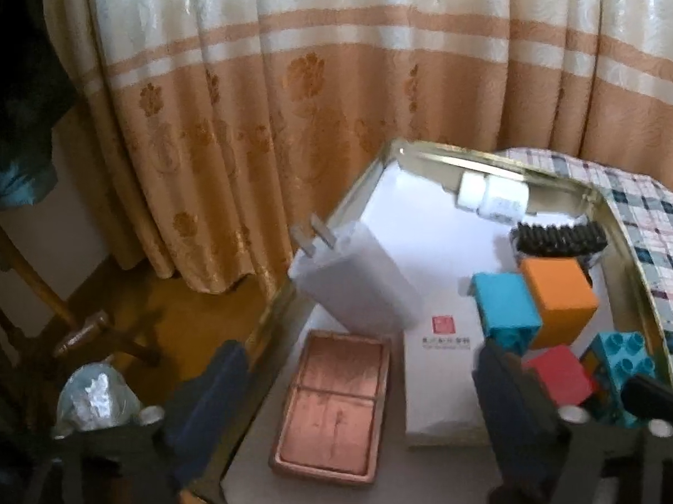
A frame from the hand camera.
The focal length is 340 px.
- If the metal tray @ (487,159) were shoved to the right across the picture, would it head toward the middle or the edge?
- The edge.
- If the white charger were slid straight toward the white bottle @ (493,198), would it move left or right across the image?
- Right.
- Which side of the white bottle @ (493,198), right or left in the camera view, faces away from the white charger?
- Right.
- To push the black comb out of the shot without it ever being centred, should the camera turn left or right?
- Left.
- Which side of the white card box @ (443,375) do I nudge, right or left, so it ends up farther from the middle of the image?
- Left.
